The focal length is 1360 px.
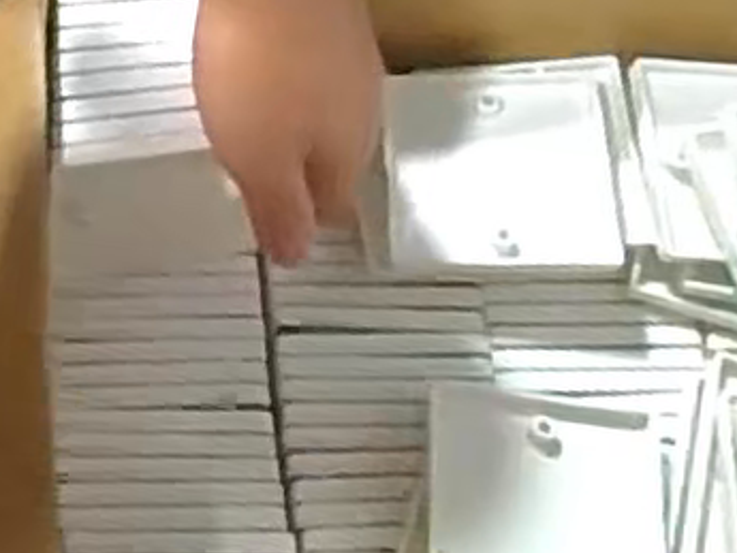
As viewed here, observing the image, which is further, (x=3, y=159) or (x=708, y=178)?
(x=708, y=178)

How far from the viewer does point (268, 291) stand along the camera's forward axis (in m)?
0.533

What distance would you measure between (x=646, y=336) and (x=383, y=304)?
0.103 meters

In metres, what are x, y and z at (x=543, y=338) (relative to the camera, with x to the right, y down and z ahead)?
(0.066, 0.024, 0.554)

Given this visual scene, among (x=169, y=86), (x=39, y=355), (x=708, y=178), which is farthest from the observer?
(x=708, y=178)

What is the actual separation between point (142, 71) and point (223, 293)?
0.338 feet

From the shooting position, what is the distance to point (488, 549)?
49.9 centimetres

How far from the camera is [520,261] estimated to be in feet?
1.745

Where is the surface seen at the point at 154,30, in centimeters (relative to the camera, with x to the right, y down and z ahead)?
(-7.5, -8.7, 47.2)

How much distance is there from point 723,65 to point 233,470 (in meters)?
0.262

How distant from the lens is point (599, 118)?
1.859ft

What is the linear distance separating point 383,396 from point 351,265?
53mm

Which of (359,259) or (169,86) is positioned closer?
(169,86)

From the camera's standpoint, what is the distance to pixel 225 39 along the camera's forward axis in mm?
398

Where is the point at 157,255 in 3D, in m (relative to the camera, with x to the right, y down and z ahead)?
(-0.082, -0.008, 0.527)

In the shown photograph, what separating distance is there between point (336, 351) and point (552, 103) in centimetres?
13.5

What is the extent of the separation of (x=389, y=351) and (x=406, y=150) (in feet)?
0.265

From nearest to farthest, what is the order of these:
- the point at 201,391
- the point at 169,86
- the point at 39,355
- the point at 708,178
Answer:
the point at 39,355 < the point at 169,86 < the point at 201,391 < the point at 708,178

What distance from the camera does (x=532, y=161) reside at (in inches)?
21.71

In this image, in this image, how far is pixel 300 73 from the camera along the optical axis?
413mm

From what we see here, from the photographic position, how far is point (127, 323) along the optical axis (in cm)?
51.6

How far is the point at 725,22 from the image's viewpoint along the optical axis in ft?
1.850

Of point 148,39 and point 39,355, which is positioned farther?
point 148,39
